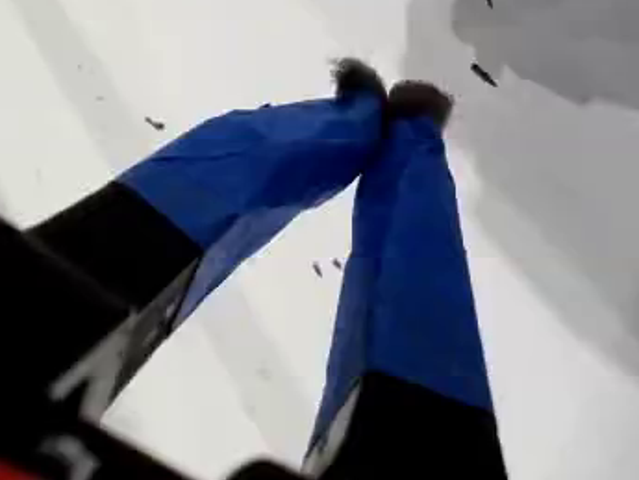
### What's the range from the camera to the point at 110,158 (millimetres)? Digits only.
345

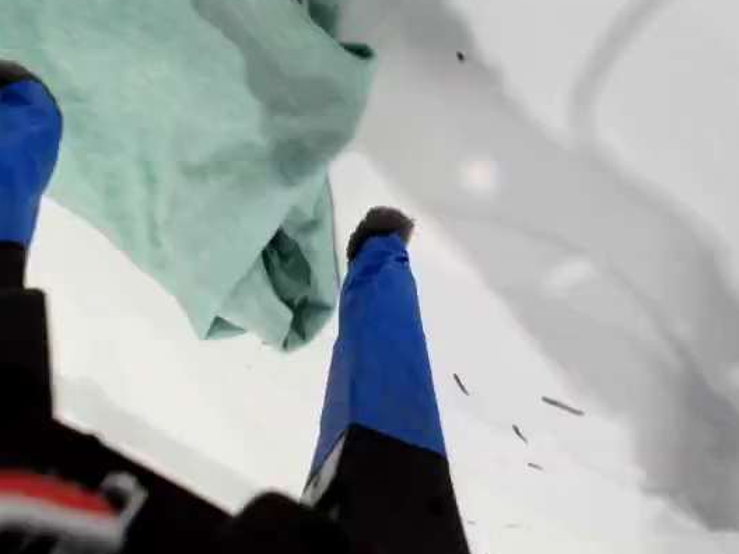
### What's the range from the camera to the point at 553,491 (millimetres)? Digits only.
319

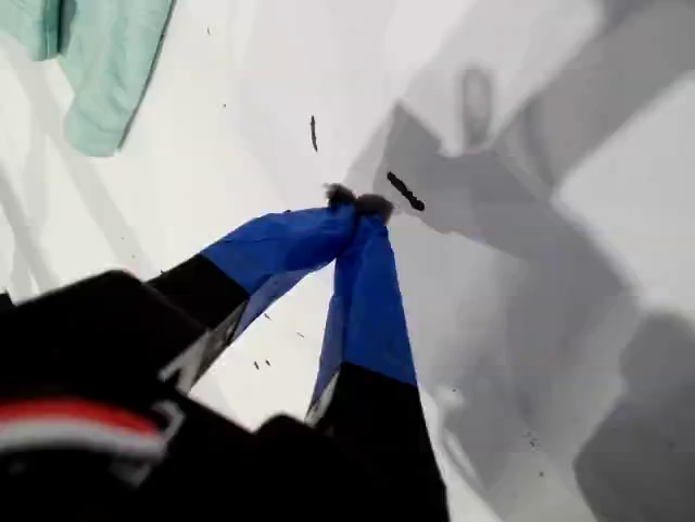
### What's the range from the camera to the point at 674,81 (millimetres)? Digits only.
119

